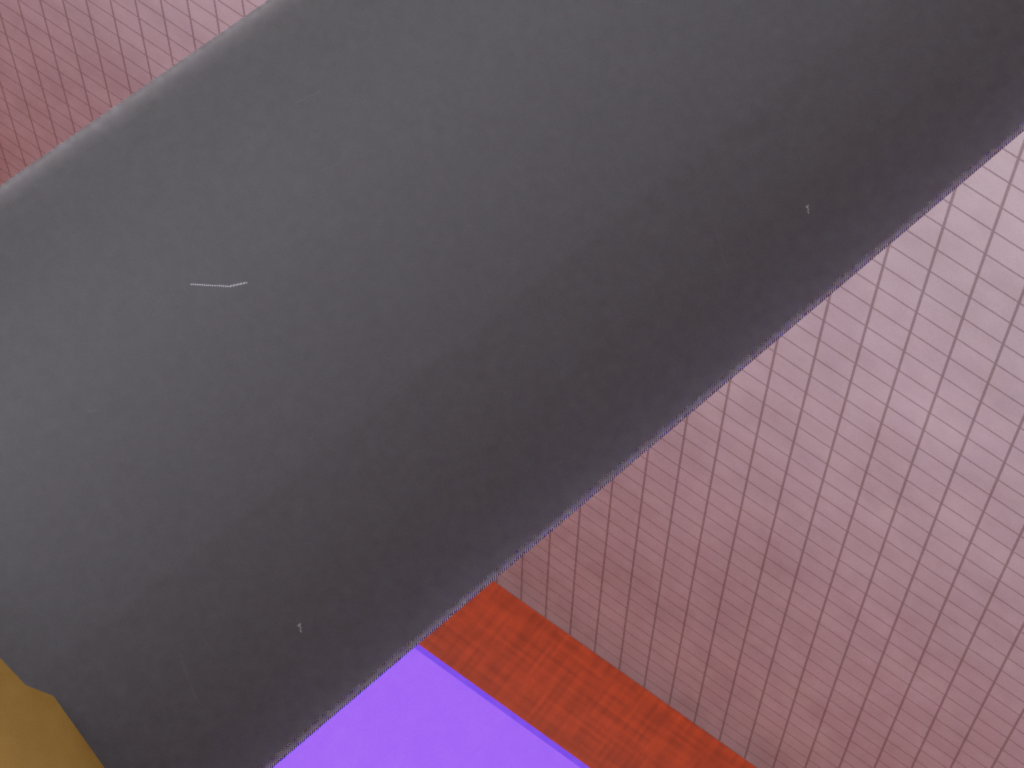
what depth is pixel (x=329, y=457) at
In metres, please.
0.356 metres

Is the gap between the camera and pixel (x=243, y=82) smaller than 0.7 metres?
yep

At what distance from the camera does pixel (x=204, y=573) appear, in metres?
0.348 metres

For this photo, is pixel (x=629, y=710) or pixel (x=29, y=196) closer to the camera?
pixel (x=29, y=196)

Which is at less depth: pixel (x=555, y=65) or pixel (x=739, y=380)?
pixel (x=555, y=65)

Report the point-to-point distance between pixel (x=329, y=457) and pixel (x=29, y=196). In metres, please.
0.052 metres

